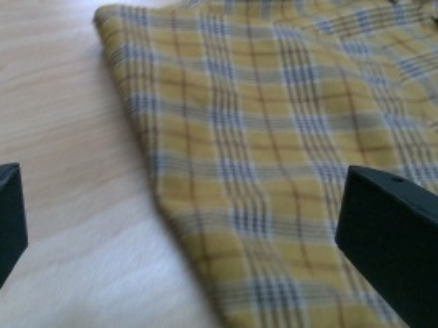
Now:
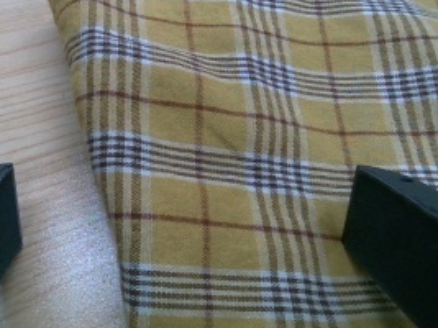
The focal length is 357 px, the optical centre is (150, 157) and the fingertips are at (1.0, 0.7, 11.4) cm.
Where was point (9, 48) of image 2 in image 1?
[71, 59]
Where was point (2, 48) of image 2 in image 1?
[67, 59]
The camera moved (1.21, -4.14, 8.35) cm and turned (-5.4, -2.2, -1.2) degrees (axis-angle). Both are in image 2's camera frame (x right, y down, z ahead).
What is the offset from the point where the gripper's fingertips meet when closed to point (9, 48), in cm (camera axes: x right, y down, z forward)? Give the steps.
Match in image 1: (71, 59)
Lens distortion: small
With the camera's turn undone = (71, 59) rotated by (5.4, 2.2, 1.2) degrees = (86, 21)
Shift in x = 86 − 9 = 77 px
Pixels from centre = 86 − 150 = -64 px
Depth = (focal length × move right − pixels from centre × move ahead) ÷ shift = (357 × 1.21 − (-64) × 8.35) ÷ 77 = (431.97 − (-534.4)) ÷ 77 = 966.37 ÷ 77 = 12.6 cm
Right of the camera = (x − centre x) × depth ÷ focal length = (9 − 150) × 12.6 ÷ 357 = -5.0 cm
Down from the camera = (y − centre y) × depth ÷ focal length = (48 − 157) × 12.6 ÷ 357 = -3.8 cm
Offset = (right, down, depth) − fingertips = (-5.0, -3.8, 12.6) − (1.0, 0.7, 11.4) = (-6.0, -4.5, 1.2) cm
Between the fingers? no
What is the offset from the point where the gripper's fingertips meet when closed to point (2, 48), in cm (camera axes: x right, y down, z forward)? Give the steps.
Match in image 1: (67, 59)
Lens distortion: small
With the camera's turn undone = (67, 59) rotated by (5.4, 2.2, 1.2) degrees = (81, 21)
Shift in x = 81 − 2 = 79 px
Pixels from centre = 81 − 150 = -69 px
Depth = (focal length × move right − pixels from centre × move ahead) ÷ shift = (357 × 1.21 − (-69) × 8.35) ÷ 79 = (431.97 − (-576.15)) ÷ 79 = 1008.12 ÷ 79 = 12.8 cm
Right of the camera = (x − centre x) × depth ÷ focal length = (2 − 150) × 12.8 ÷ 357 = -5.3 cm
Down from the camera = (y − centre y) × depth ÷ focal length = (48 − 157) × 12.8 ÷ 357 = -3.9 cm
Offset = (right, down, depth) − fingertips = (-5.3, -3.9, 12.8) − (1.0, 0.7, 11.4) = (-6.3, -4.6, 1.4) cm
Between the fingers? no
